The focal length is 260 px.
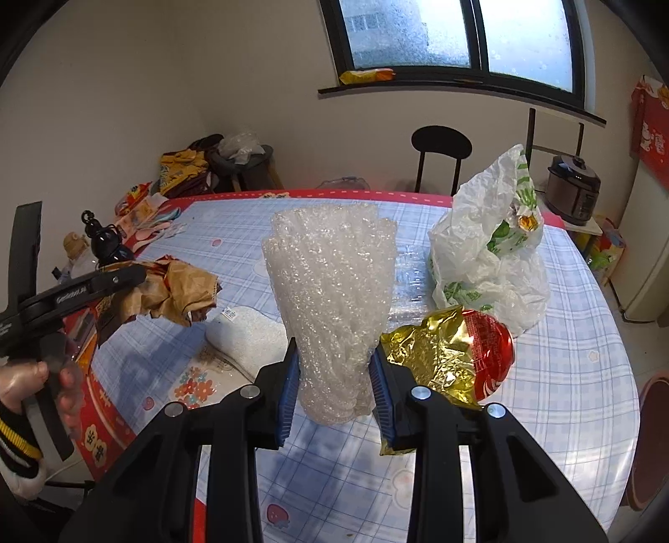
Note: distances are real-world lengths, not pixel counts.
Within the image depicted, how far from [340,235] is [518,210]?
24.2cm

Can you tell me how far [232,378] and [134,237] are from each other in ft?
2.522

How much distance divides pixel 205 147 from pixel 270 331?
1248mm

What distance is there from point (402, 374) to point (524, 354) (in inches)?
10.47

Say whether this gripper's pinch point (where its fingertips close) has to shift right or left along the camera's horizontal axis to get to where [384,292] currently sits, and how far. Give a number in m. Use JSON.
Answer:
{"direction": "right", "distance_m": 0.023}

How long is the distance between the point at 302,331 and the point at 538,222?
30.5cm

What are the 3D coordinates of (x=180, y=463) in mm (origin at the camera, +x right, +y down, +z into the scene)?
(-41, 49, 46)

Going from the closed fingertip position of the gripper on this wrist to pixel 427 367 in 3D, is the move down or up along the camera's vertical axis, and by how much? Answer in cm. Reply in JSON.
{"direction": "down", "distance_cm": 4.3}

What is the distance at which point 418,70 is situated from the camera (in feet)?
2.927

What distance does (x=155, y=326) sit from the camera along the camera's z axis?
15.63 inches

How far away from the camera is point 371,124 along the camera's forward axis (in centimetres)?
109.1

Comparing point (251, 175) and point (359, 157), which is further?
point (251, 175)

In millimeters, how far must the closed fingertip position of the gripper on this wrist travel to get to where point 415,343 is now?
129

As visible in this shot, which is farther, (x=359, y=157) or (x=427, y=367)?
(x=359, y=157)

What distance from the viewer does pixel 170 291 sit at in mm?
210

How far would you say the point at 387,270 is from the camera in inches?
4.74

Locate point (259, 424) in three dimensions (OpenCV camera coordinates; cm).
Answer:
(-2.2, 4.3, 6.5)

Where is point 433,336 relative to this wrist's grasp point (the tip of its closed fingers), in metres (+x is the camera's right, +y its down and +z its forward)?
(0.093, 0.018, 0.094)

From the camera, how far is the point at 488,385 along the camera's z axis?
217 millimetres

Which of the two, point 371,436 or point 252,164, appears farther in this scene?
point 252,164

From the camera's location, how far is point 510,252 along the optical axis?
0.881ft

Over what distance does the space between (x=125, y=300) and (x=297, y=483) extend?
24.6 cm

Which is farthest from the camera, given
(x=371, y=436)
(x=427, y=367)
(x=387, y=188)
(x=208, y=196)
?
(x=387, y=188)

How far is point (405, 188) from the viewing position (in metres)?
1.305

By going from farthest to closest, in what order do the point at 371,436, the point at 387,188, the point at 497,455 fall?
the point at 387,188 → the point at 371,436 → the point at 497,455

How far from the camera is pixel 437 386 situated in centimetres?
19.0

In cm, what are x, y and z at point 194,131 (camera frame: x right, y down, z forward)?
(-83.4, -87.6, 119.6)
